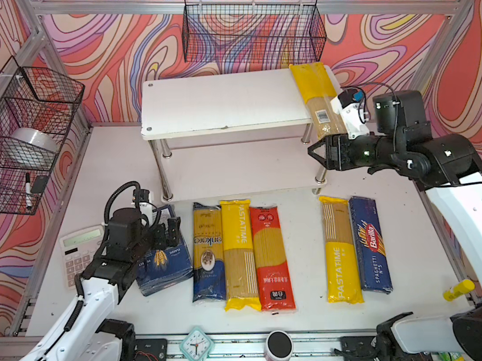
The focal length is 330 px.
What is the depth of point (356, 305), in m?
0.826
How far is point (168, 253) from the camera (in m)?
0.838
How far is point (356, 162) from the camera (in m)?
0.594
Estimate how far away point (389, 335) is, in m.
0.663
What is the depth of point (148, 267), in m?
0.820
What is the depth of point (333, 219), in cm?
94.4
